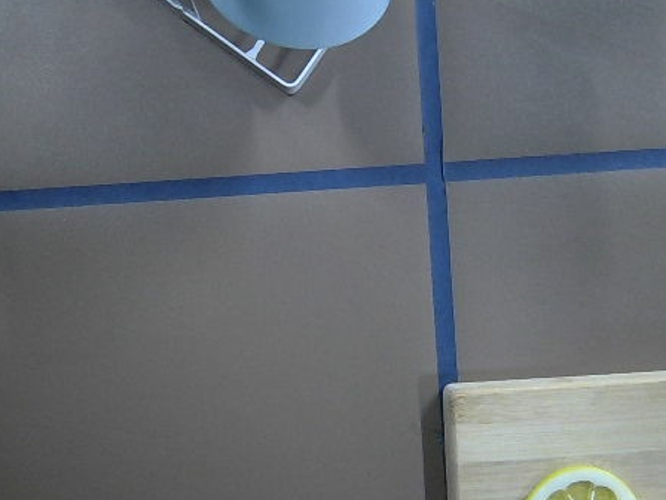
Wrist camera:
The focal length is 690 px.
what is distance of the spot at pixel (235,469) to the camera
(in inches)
13 in
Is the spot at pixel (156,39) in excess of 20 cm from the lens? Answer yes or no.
Yes
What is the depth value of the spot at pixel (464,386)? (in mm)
337 mm
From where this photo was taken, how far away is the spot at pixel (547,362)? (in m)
0.35 m
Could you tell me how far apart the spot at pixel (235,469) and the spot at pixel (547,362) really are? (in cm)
16 cm
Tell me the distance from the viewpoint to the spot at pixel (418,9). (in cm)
35 cm
